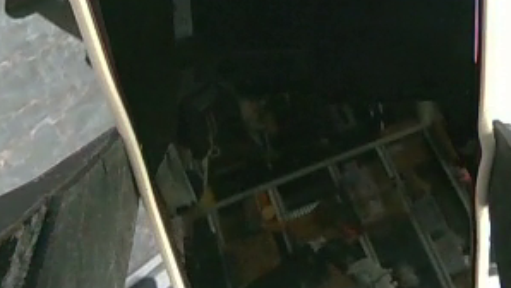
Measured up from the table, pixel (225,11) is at 36.3 centimeters.
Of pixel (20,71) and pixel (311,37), pixel (20,71) is lower.
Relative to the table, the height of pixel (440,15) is 39.8 centimeters.
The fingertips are 36.4 centimeters off the table.
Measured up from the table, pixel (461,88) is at 39.9 centimeters.
